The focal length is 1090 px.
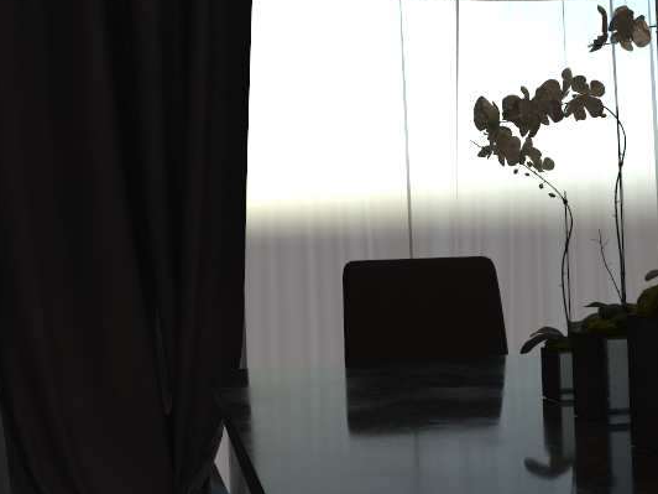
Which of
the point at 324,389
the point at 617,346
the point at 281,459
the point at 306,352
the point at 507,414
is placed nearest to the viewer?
the point at 281,459

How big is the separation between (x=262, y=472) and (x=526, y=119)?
54cm

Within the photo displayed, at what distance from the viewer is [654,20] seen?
451cm

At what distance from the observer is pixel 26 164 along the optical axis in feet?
12.2

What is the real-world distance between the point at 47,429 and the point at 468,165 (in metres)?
1.87

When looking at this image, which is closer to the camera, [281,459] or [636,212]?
[281,459]

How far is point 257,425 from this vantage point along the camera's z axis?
58.4 inches

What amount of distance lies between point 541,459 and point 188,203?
2.76 metres

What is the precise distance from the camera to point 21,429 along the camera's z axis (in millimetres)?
3654

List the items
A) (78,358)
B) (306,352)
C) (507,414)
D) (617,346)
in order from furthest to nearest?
1. (306,352)
2. (78,358)
3. (507,414)
4. (617,346)

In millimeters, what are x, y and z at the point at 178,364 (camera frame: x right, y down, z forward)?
(-526, 411, 3827)

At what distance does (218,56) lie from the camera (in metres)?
3.93

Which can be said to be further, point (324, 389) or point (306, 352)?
point (306, 352)

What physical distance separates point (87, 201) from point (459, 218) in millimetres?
1466

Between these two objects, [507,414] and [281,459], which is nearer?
[281,459]

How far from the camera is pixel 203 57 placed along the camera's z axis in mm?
3822

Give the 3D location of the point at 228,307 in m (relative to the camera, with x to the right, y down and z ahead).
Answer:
(-0.36, 0.22, 3.92)

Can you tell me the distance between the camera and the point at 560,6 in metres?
4.35

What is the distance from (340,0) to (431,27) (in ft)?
1.29

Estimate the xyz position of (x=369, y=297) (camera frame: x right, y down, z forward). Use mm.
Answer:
(93, 118, 2529)

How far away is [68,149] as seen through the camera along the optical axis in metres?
3.76

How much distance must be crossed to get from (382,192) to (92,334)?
122 cm

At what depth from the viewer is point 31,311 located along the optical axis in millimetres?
3659
